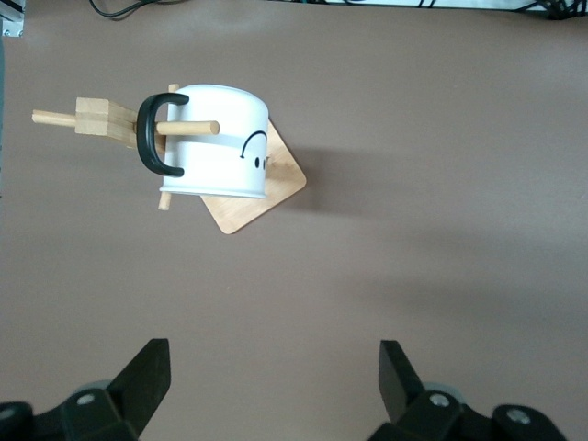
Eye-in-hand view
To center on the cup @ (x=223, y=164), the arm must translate left.
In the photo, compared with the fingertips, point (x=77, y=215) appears higher.
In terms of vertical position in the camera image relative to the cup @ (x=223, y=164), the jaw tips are further down.
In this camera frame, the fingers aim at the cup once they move up.
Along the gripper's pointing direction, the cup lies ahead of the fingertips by 0.129 m.
